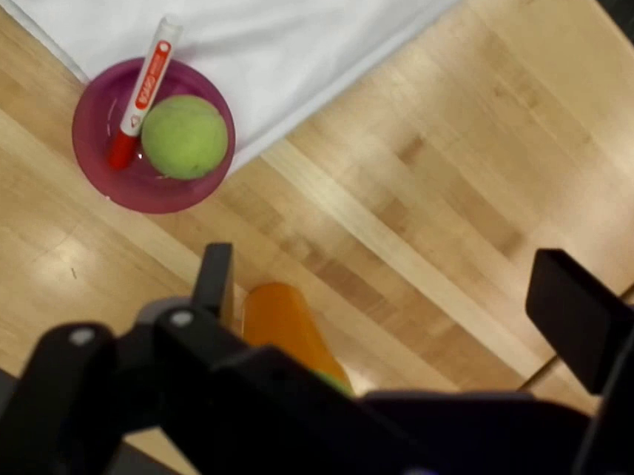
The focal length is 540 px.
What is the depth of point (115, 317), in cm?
48.7
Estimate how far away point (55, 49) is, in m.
0.42
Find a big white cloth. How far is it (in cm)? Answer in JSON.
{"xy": [296, 11], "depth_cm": 43.2}
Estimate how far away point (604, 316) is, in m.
0.13
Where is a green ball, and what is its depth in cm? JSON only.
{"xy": [184, 137], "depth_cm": 38.3}
